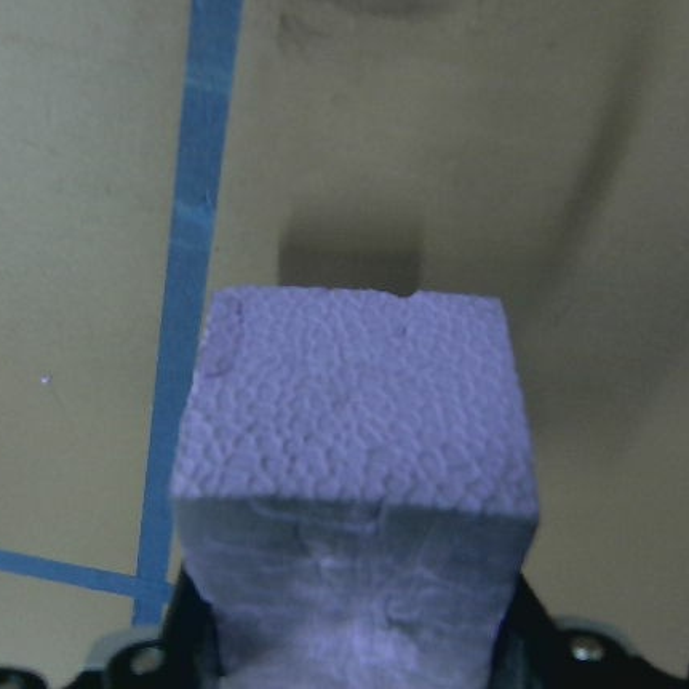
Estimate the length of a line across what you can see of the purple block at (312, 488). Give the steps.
Real size ~ 5.7 cm
Endpoints: (173, 488), (534, 488)
Size in the image = 534 - 173 = 361 px
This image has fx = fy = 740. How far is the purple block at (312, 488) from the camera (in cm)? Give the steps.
Depth = focal length * real size / size in the image = 740 * 5.7 / 361 = 11.7 cm
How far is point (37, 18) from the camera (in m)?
0.15
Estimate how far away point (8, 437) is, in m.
0.21
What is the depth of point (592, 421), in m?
0.19
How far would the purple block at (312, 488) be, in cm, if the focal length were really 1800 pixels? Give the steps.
Depth = focal length * real size / size in the image = 1800 * 5.7 / 361 = 28.4 cm
